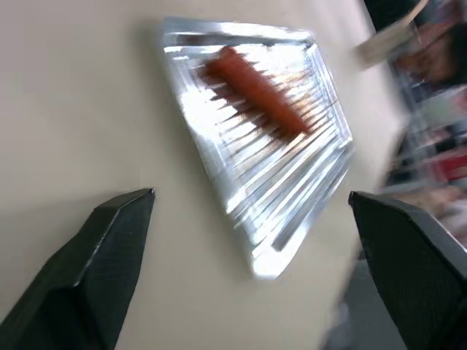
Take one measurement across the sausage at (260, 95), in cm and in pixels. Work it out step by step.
True span ≈ 1.6 cm
Endpoints: (252, 104), (271, 83)
Span in the image = √((271 − 252)² + (104 − 83)²) = 28 px
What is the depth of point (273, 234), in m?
0.151
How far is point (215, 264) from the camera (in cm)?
11.2
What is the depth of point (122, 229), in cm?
7.2
